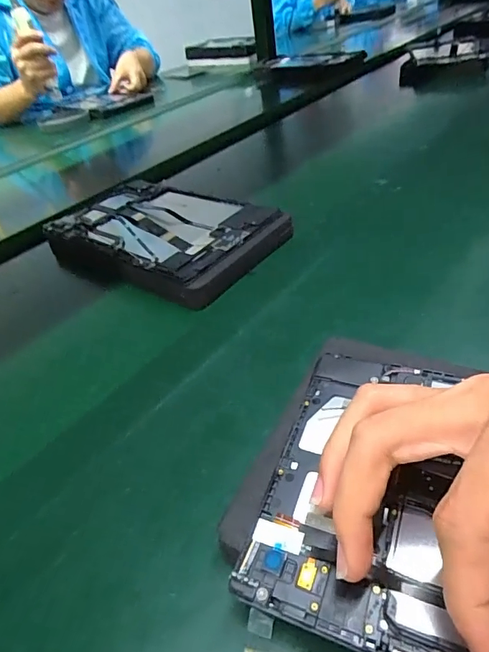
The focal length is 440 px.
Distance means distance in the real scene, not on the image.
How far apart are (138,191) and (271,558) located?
483 mm

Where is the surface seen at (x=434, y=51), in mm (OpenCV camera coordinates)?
(415, -598, 954)

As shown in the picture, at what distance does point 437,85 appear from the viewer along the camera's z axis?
2.900 feet

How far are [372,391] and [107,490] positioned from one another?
165mm

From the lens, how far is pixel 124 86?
1.153 metres

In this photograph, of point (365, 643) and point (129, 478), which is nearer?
point (365, 643)

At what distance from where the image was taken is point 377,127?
36.12 inches

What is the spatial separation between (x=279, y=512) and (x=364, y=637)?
0.059 meters

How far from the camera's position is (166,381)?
0.317 m

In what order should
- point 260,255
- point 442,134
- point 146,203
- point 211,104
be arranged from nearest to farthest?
point 260,255 < point 146,203 < point 442,134 < point 211,104

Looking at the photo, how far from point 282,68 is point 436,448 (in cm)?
117.2

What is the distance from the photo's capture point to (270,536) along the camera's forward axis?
19.8 cm

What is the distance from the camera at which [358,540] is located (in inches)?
6.58

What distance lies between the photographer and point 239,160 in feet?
2.607

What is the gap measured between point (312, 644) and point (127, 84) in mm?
1291

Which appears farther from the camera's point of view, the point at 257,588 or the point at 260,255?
the point at 260,255

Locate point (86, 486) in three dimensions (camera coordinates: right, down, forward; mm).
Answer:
(-94, 95, 260)

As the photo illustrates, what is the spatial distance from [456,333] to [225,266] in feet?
1.649

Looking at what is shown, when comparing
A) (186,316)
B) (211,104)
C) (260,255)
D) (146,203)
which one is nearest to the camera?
(186,316)

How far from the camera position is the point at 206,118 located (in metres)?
1.114

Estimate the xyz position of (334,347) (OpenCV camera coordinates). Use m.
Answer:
(0.060, 0.014, 0.291)

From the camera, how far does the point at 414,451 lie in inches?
6.78

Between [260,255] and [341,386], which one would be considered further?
[260,255]
